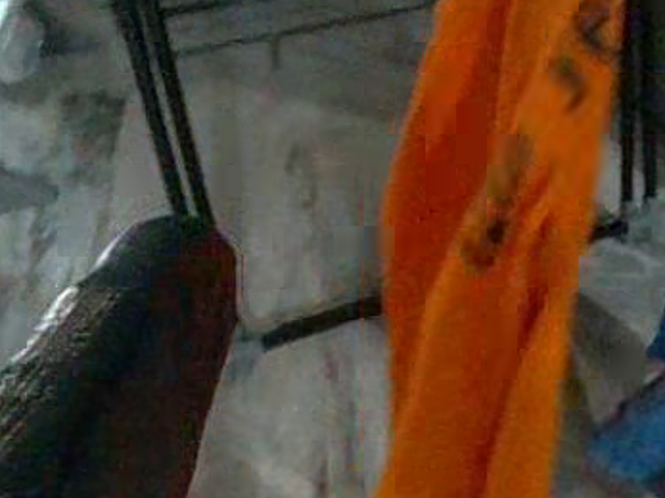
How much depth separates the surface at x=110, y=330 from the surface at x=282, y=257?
0.953 meters.

